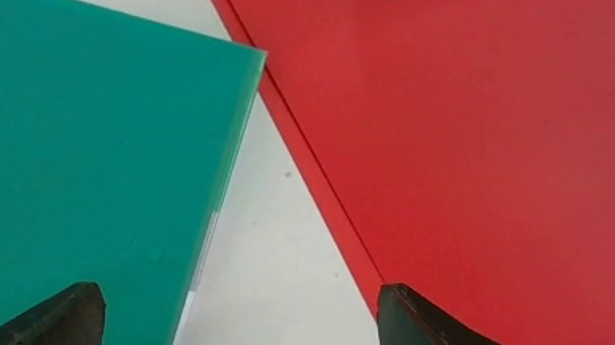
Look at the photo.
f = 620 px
Query: Would light from a torch held at the red folder at column 509, row 31 have to travel left or right across the picture to reach the green folder at column 8, row 142?
Result: left
Query: If the photo were a map with north at the top, would the green folder at column 8, row 142 be south of the red folder at column 509, row 31?
Result: yes
Query: Measuring in pixels up from the bottom edge of the photo, is the green folder at column 8, row 142 at a lesser height than the red folder at column 509, row 31?
Result: yes
Query: If you cropped inward from the left edge of this photo, which would be cut off first, the red folder at column 509, row 31 or the green folder at column 8, row 142?
Result: the green folder
